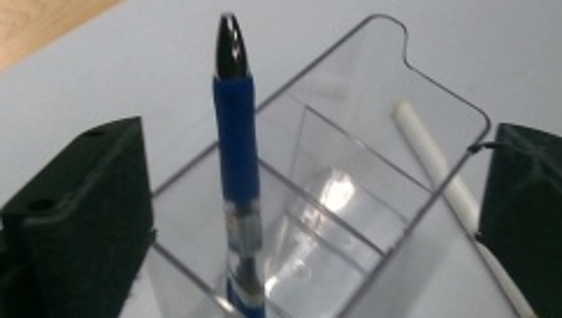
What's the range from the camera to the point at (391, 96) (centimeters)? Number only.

22.9

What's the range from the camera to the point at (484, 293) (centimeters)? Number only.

24.4

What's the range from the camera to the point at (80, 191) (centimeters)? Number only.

7.9

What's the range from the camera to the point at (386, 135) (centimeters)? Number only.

25.4

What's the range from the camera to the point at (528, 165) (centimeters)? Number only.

9.4

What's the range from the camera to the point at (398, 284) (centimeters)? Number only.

24.2

